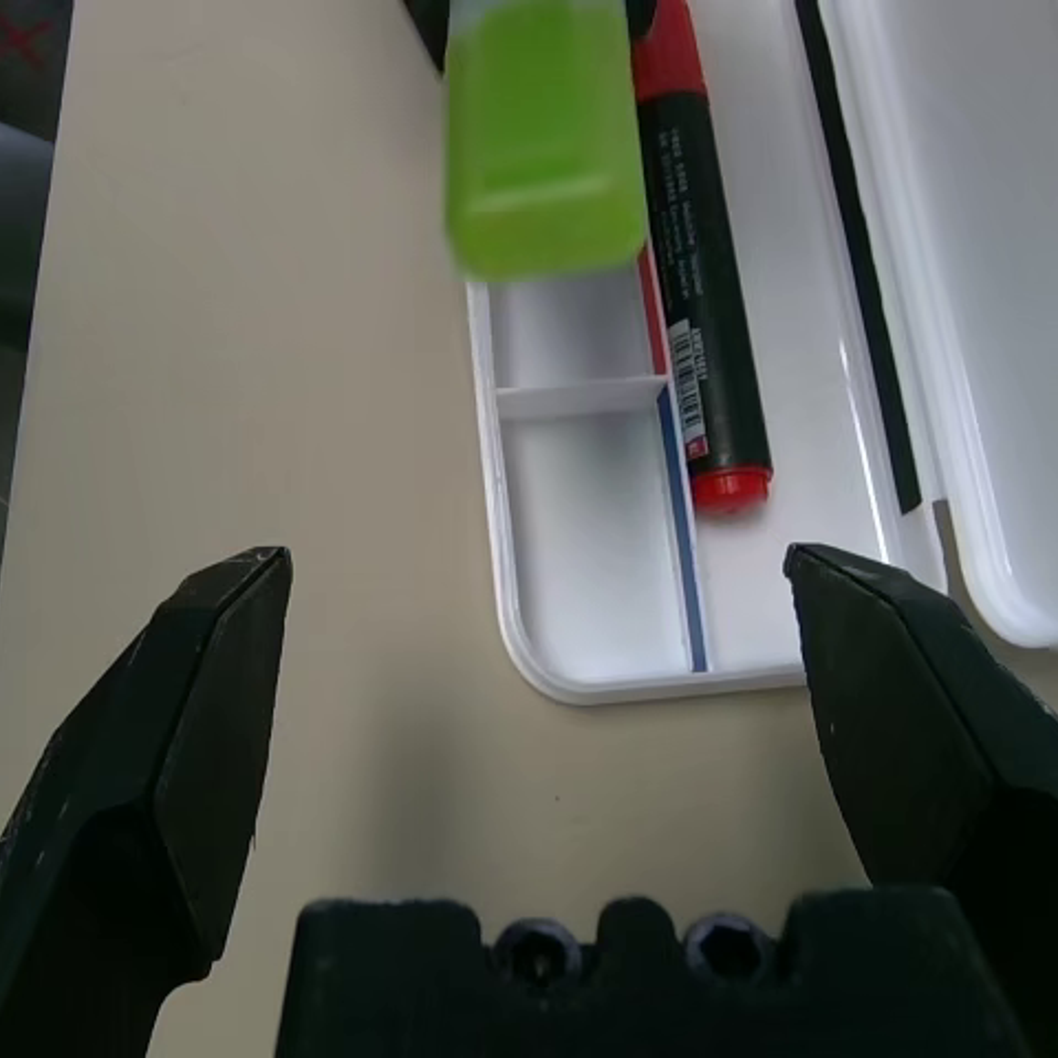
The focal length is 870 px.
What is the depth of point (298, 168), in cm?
20.8
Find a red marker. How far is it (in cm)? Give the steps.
Position in the image: (695, 265)
Edges: (657, 264), (733, 252)
Span in the image = √((733 - 657)² + (264 - 252)²) = 77 px
Physical span ≈ 1.6 cm
Depth = focal length × physical span / span in the image = 870 × 1.6 / 77 = 18.1 cm
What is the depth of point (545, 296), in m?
0.195
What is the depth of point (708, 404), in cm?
17.4
